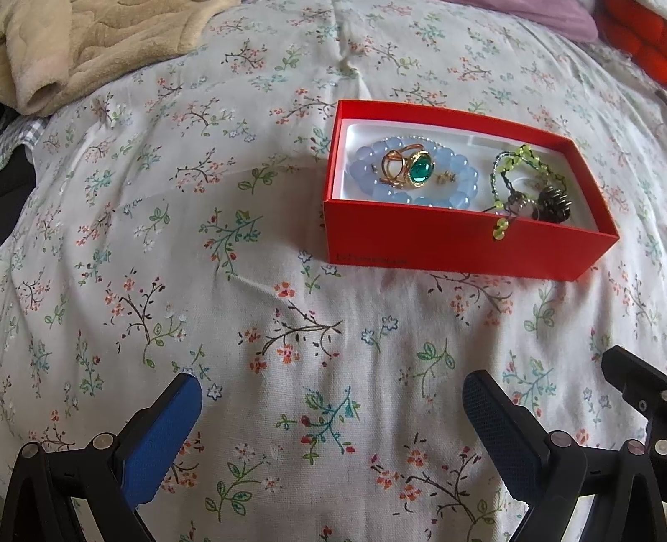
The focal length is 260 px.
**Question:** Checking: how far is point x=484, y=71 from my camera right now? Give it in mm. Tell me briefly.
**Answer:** It's 283 mm away.

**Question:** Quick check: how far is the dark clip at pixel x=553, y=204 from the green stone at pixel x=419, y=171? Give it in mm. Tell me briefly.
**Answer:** Around 87 mm, point to point.

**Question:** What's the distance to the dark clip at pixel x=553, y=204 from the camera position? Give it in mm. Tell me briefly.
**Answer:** I'd estimate 148 mm.

